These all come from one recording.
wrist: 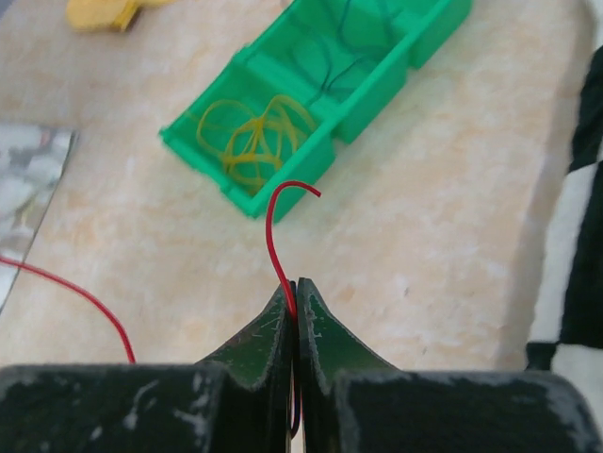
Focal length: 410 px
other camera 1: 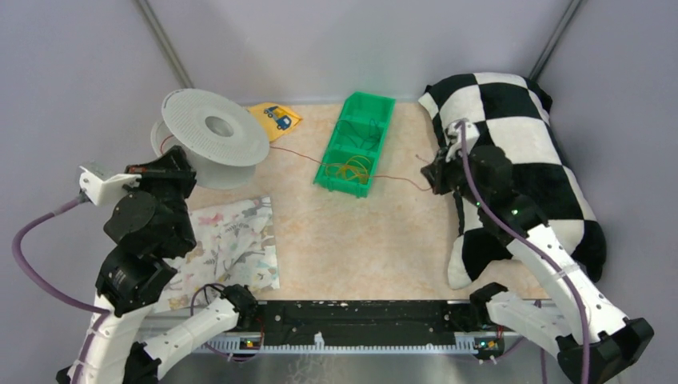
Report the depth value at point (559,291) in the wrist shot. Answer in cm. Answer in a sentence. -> Along the camera's viewing axis, point (559,291) in the wrist shot is 29.7 centimetres out.
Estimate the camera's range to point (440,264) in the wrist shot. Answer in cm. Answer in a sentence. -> Along the camera's viewing axis, point (440,264) in the wrist shot is 39.2 centimetres out.
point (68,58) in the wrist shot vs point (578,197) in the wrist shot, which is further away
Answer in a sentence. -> Given point (68,58) in the wrist shot and point (578,197) in the wrist shot, the farther one from the lens is point (68,58) in the wrist shot.
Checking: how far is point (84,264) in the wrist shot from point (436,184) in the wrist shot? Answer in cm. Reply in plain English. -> Straight-line distance, point (84,264) in the wrist shot to point (436,184) in the wrist shot: 40.3 centimetres.
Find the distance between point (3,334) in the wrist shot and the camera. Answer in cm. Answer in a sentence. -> From the lens, point (3,334) in the wrist shot is about 46.2 centimetres away.
